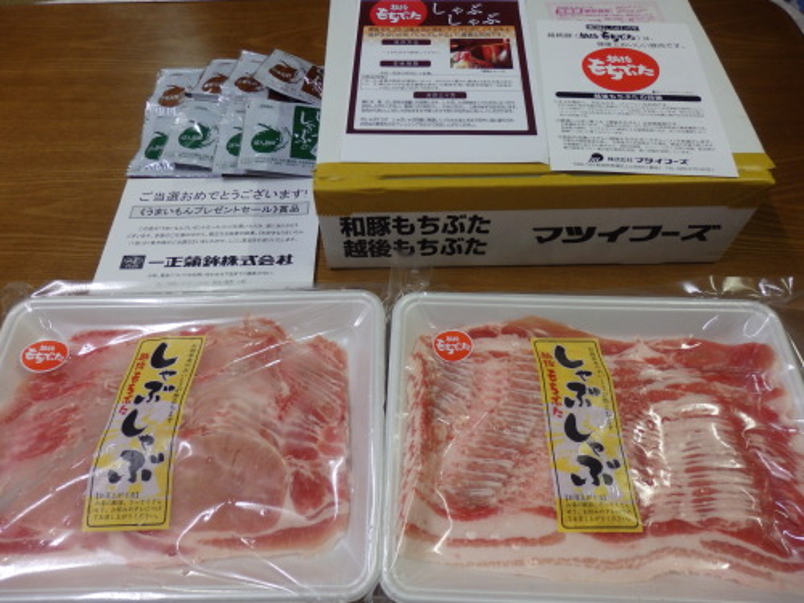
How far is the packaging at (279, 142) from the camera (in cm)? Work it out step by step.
Opposite edges: (241, 137), (318, 137)
Physical size ≈ 7.1 cm
Size in the image = 318 - 241 = 77 px
Focal length ≈ 580 px
Depth = focal length × physical size / size in the image = 580 × 7.1 / 77 = 53.5 cm
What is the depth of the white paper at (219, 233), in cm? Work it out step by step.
Opposite edges: (108, 233), (318, 233)
Physical size ≈ 18.0 cm
Size in the image = 318 - 108 = 210 px
Depth = focal length × physical size / size in the image = 580 × 18.0 / 210 = 49.7 cm
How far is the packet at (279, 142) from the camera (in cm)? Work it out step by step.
Opposite edges: (241, 137), (318, 137)
Physical size ≈ 7.1 cm
Size in the image = 318 - 241 = 77 px
Depth = focal length × physical size / size in the image = 580 × 7.1 / 77 = 53.5 cm
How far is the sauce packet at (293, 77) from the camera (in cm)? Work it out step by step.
Opposite edges: (255, 72), (321, 99)
Physical size ≈ 7.0 cm
Size in the image = √((321 - 255)² + (99 - 72)²) = 71 px
Depth = focal length × physical size / size in the image = 580 × 7.0 / 71 = 57.2 cm
